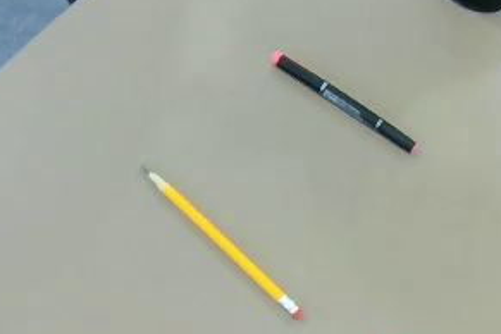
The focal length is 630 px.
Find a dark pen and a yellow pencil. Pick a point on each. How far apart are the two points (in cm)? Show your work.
Dark pen: at (290, 66), depth ≈ 49.1 cm
Yellow pencil: at (164, 186), depth ≈ 46.1 cm
Difference across the image ≈ 13.9 cm
Depth difference = 49.1 - 46.1 = 3.0 cm
Total distance = sqrt(difference across the image^2 + depth difference^2) = sqrt(13.9^2 + 3.0^2) = 14.2 cm
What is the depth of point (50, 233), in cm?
45.7
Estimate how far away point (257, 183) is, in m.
0.47
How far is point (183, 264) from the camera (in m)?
0.45
